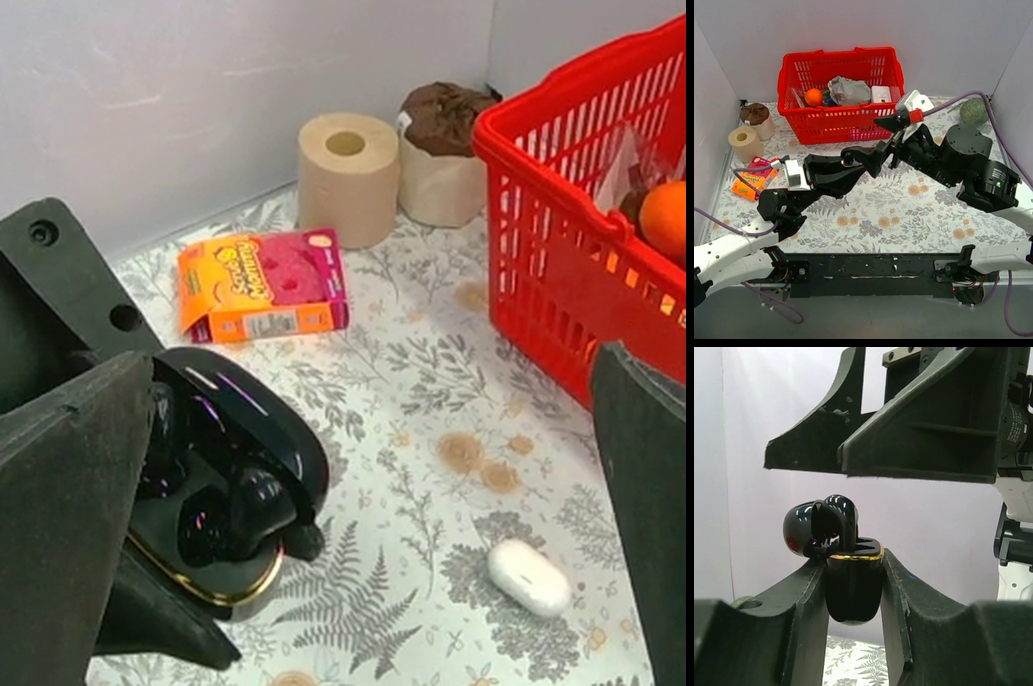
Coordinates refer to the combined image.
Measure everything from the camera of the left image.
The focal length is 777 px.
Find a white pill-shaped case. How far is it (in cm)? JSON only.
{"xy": [531, 578], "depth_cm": 57.7}
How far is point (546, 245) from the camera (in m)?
0.612
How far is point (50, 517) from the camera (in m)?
0.102
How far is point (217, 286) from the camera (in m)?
0.746
